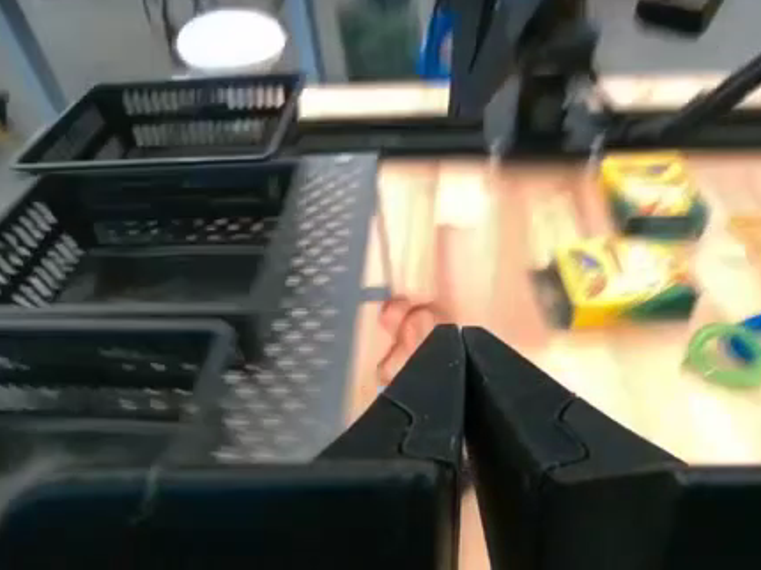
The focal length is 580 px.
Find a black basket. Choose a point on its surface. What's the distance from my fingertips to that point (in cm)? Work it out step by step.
Where the fingertips would meet: at (463, 357), depth ≈ 11.0 cm
Black basket: at (160, 124), depth ≈ 41.1 cm
Forward = object depth - fingertip depth = 41.1 - 11.0 = 30.1 cm
Right of the fingertips ≈ -19.0 cm
Down from the fingertips ≈ -11.4 cm
Straight-line distance = sqrt(forward^2 + right^2 + down^2) = sqrt(30.1^2 + (-19.0)^2 + (-11.4)^2) = 37.4 cm
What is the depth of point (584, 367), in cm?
42.6
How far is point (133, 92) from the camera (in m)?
0.401
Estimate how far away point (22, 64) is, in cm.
251.7
